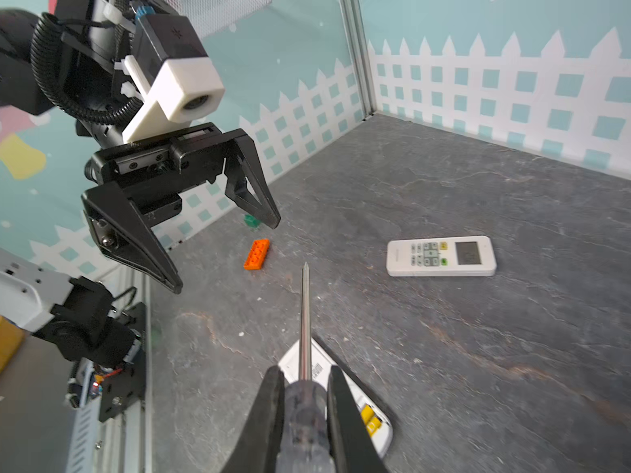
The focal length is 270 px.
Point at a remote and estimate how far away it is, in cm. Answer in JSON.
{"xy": [440, 256], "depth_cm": 37.0}
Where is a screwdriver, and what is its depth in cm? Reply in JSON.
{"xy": [305, 463], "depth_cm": 5.8}
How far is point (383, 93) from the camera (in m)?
0.766
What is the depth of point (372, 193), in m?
0.536
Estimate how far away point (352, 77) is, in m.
0.773
